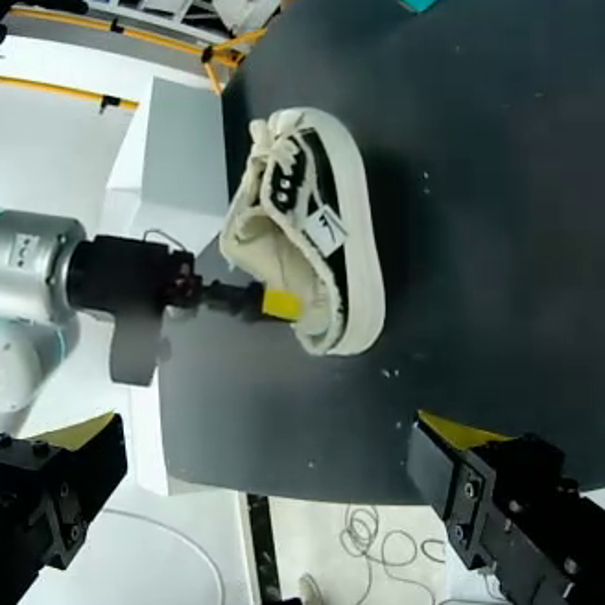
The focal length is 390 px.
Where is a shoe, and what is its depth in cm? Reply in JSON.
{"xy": [297, 229], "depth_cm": 29.8}
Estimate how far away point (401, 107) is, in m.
0.31
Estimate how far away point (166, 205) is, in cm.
52.5
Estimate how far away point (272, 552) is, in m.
1.59
